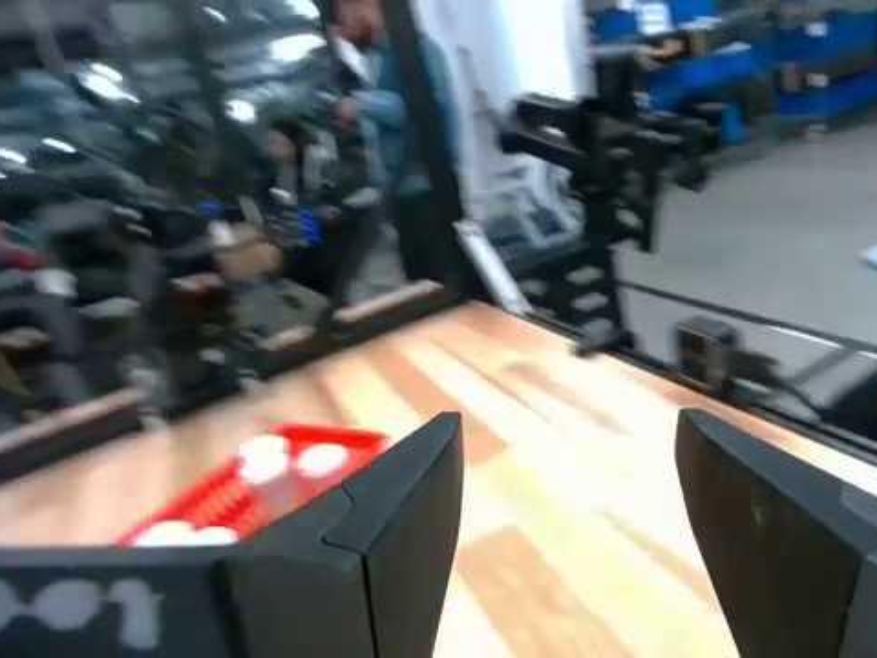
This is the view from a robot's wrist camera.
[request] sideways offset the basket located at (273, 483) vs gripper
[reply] 17.1 cm left to line up with the basket located at (273, 483).
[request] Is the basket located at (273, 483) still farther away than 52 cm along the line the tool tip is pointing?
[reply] no
